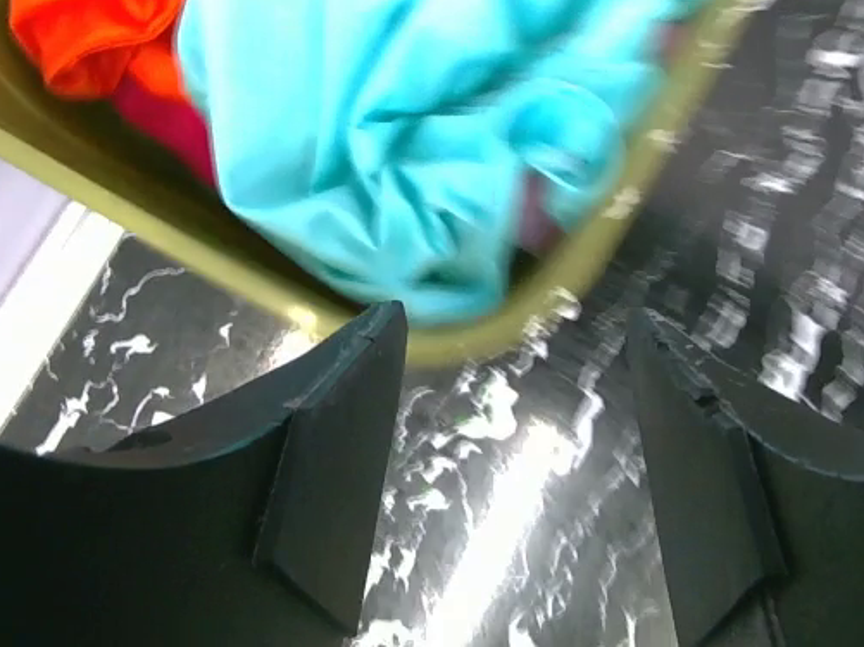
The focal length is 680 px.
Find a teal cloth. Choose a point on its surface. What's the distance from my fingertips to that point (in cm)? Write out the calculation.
Where the fingertips would meet: pixel (516, 326), depth ≈ 14.9 cm
Teal cloth: pixel (428, 0), depth ≈ 26.7 cm
Ahead = object depth - fingertip depth = 26.7 - 14.9 = 11.8 cm
Right of the fingertips ≈ -3.6 cm
Down from the fingertips ≈ -11.4 cm
Straight-line distance = √(ahead² + right² + down²) = √(11.8² + (-3.6)² + (-11.4)²) = 16.8 cm
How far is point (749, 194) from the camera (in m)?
0.44
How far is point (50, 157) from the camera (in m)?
0.22
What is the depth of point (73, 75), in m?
0.28
